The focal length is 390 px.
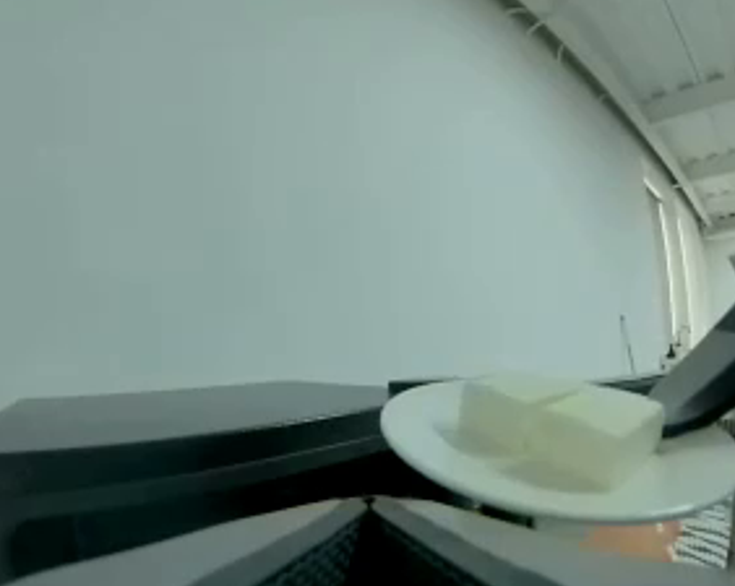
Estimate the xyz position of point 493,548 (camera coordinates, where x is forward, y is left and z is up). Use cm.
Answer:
(7.4, -2.8, -5.5)

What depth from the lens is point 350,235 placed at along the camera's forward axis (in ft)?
3.064

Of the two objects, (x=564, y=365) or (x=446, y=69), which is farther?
(x=564, y=365)

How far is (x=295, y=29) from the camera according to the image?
921 millimetres

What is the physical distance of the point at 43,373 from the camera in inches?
20.16

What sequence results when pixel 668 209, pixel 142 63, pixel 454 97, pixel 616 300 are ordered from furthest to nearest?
1. pixel 668 209
2. pixel 616 300
3. pixel 454 97
4. pixel 142 63

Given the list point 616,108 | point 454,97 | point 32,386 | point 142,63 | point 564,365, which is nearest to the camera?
point 32,386

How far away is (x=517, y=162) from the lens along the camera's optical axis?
58.99 inches

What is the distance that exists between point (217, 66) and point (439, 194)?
69.8 cm

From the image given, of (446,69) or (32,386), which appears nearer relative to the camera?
(32,386)

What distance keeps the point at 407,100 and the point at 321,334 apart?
0.780 m

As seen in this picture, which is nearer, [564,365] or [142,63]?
[142,63]

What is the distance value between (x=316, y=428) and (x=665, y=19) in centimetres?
303.4

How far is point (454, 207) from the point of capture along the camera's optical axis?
47.13 inches

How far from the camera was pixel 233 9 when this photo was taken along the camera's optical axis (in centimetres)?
81.6

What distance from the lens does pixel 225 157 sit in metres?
0.765

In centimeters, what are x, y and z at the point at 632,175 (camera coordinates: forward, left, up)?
(255.2, -195.7, 88.8)

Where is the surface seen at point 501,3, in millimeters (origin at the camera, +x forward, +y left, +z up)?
(1725, -684, 1499)

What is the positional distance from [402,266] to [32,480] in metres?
0.932

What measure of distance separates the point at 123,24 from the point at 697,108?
3.648m

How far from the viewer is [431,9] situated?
51.86 inches

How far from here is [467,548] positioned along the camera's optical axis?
7.4 cm

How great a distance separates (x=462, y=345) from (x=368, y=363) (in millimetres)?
353
